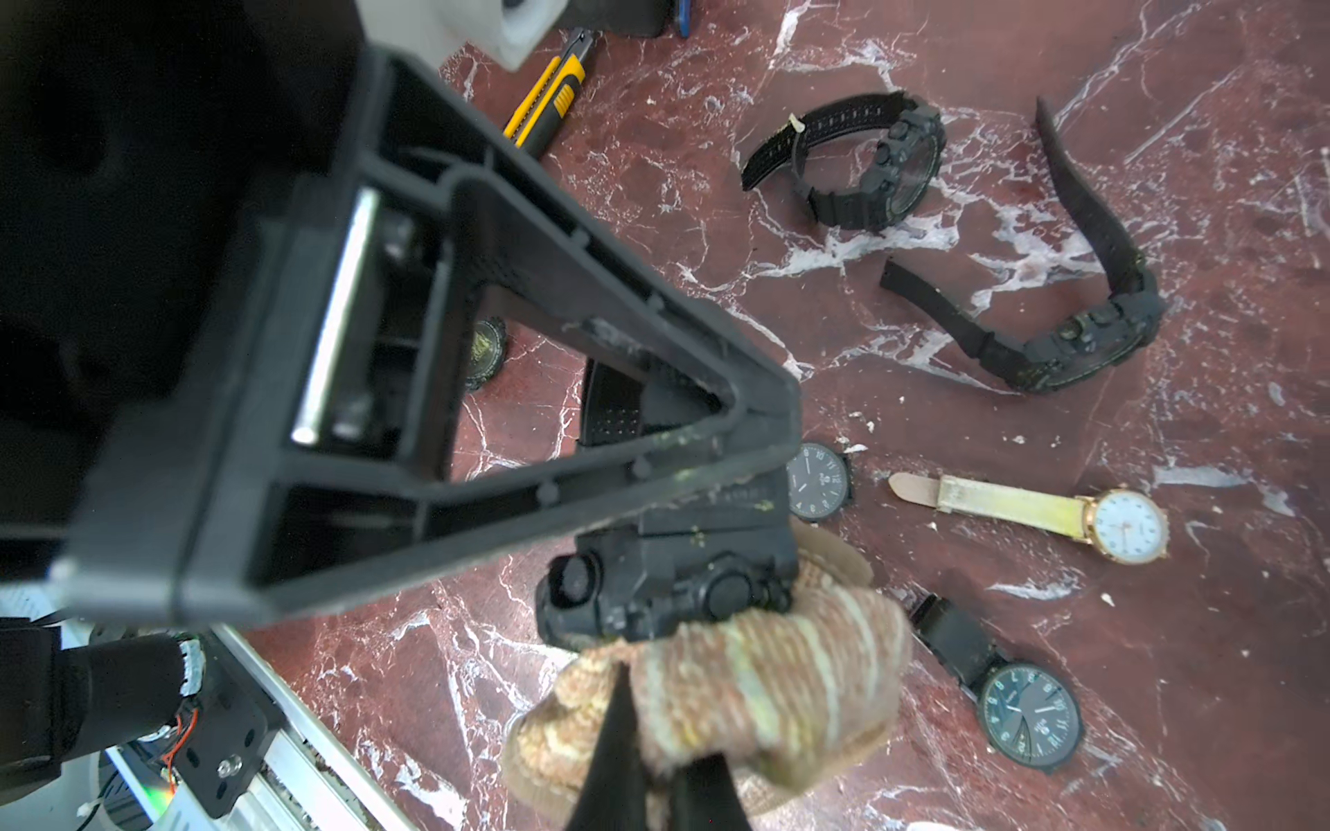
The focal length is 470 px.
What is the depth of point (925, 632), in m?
0.213
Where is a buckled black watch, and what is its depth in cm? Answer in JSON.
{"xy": [1096, 338], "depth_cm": 19.4}
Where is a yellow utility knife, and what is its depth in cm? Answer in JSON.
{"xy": [533, 125], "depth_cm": 34.9}
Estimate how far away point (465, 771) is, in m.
0.283
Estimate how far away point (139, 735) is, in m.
0.313
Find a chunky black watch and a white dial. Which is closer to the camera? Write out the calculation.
Chunky black watch: pixel (880, 203), depth ~ 24.9 cm
White dial: pixel (1129, 523), depth ~ 21.2 cm
Comparison: 21.2 < 24.9
Answer: white dial
